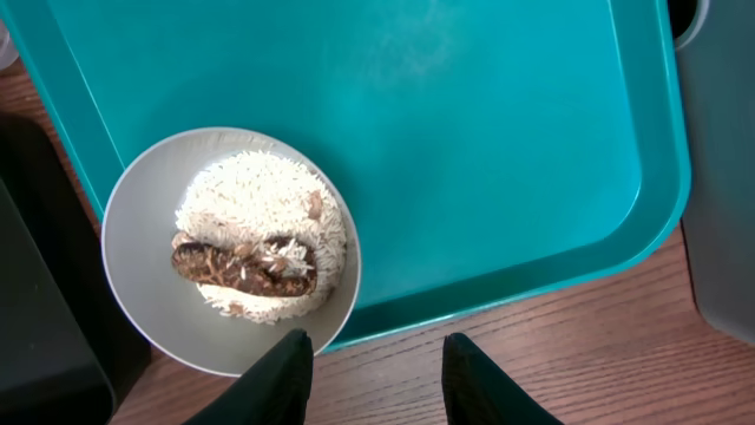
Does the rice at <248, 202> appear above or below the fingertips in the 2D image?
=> above
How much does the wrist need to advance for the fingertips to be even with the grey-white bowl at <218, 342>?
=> 8.1cm
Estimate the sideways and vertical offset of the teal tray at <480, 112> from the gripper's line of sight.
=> 5.3cm right and 3.2cm up
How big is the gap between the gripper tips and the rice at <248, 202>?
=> 13.1cm
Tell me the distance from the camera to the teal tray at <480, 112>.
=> 19.8cm
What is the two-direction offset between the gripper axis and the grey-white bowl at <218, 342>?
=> 8.4cm left and 7.8cm down
